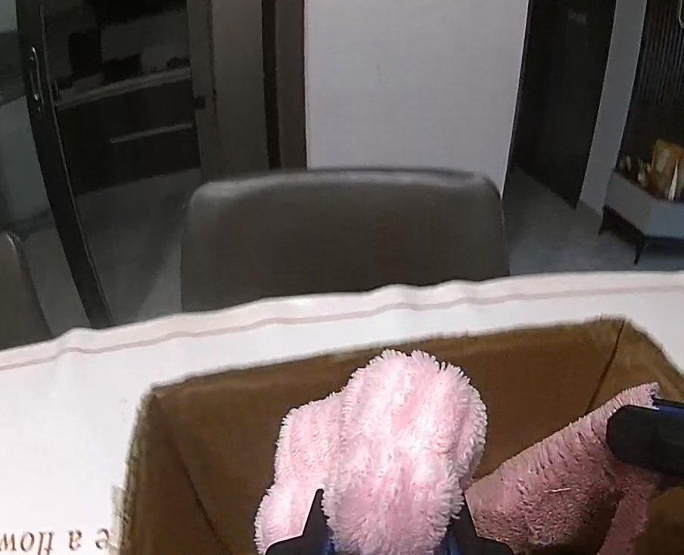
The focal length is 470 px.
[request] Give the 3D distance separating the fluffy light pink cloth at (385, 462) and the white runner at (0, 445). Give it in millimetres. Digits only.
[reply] 417
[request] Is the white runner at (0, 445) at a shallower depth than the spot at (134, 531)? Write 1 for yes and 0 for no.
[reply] 0
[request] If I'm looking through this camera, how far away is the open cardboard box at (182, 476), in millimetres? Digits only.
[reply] 184
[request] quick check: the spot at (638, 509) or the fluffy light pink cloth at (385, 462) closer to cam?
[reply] fluffy light pink cloth at (385, 462)
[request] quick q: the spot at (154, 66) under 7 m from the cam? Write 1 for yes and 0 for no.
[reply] 1
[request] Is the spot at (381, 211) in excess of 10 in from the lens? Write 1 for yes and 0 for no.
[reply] 1
